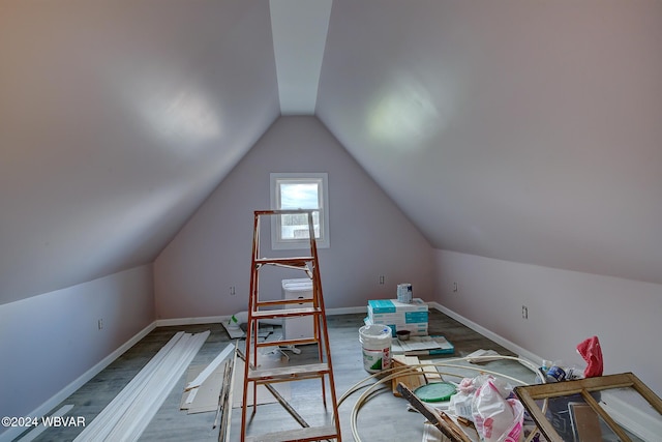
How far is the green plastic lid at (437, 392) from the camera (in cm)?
235.7
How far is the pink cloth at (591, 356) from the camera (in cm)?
169.2
